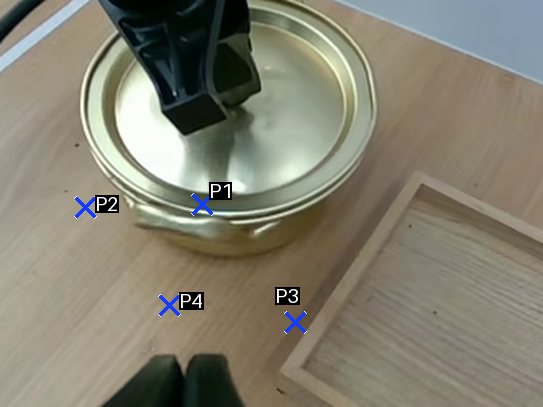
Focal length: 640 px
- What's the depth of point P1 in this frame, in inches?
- 12.7 inches
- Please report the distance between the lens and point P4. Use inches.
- 14.7 inches
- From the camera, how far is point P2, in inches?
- 16.2 inches
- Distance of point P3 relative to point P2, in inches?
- 6.2 inches
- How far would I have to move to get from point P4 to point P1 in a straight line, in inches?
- 3.2 inches
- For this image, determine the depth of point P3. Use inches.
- 14.5 inches
